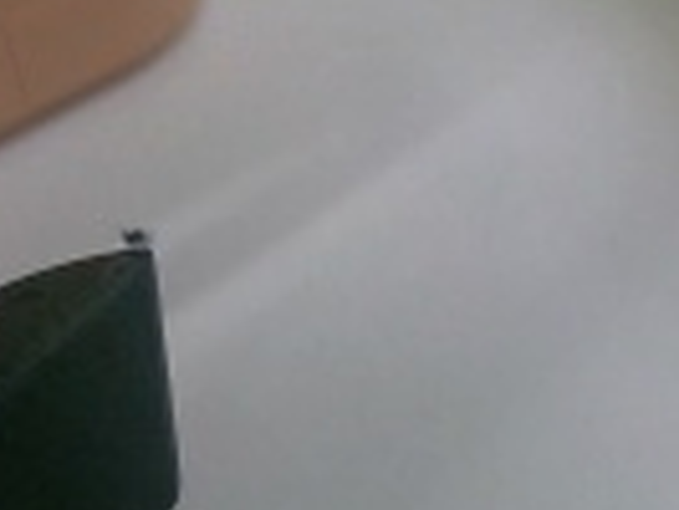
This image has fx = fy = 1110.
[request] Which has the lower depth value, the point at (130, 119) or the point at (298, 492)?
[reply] The point at (298, 492)
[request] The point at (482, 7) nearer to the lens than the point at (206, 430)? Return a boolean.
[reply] False
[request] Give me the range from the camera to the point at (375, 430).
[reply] 0.163 m
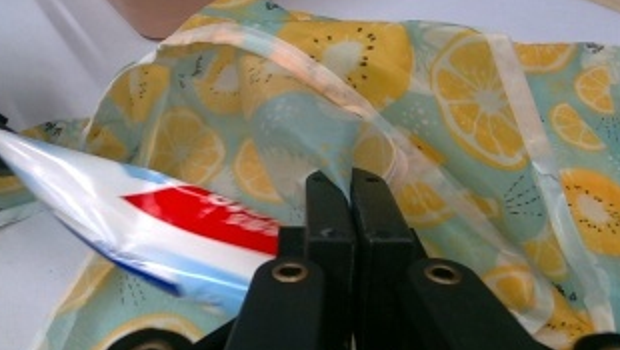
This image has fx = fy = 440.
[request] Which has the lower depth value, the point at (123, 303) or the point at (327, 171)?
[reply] The point at (327, 171)
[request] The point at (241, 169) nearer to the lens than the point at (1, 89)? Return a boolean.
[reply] True
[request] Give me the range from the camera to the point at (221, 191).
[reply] 0.210 m
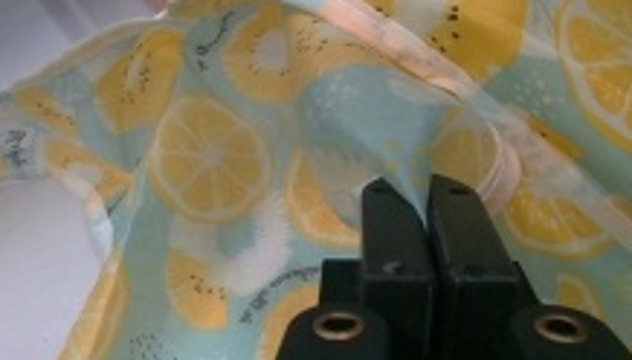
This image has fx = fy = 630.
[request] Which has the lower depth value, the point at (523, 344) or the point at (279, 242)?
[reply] The point at (523, 344)
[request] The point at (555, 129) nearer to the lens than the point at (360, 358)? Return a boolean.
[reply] False
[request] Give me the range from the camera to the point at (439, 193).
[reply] 0.103 m
